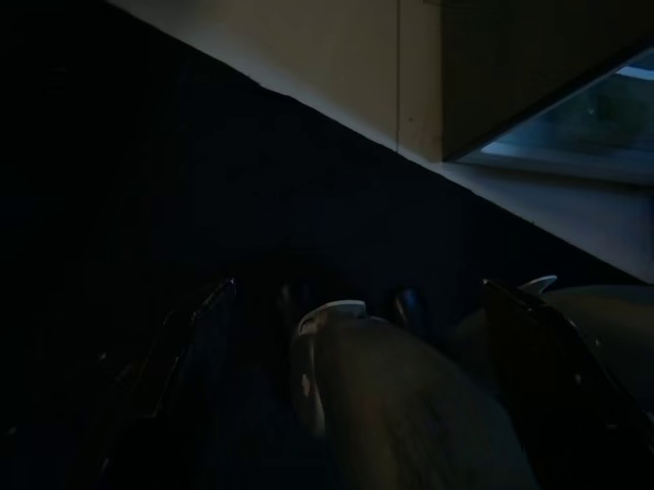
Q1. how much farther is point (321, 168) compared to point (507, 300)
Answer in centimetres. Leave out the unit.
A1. 57.3

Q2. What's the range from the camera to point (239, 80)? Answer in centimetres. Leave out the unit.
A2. 64.7

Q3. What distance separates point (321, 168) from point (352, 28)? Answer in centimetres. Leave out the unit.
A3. 26.6

